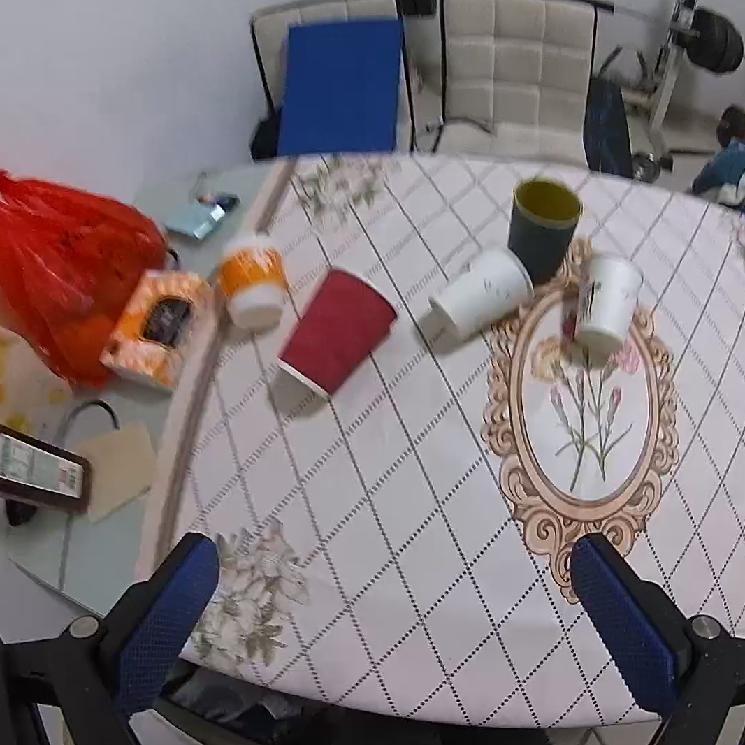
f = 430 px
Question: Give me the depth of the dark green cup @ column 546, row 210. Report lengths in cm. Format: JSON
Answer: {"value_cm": 41.5}

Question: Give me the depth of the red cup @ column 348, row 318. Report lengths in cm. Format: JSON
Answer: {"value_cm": 40.7}

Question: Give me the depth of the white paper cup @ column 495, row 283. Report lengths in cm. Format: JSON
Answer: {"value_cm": 40.6}

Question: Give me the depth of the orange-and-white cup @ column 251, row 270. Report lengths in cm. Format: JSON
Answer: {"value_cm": 43.7}

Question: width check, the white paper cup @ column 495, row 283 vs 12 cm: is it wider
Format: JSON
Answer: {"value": false}

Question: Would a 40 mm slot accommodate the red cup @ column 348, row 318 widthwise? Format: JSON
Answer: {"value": false}

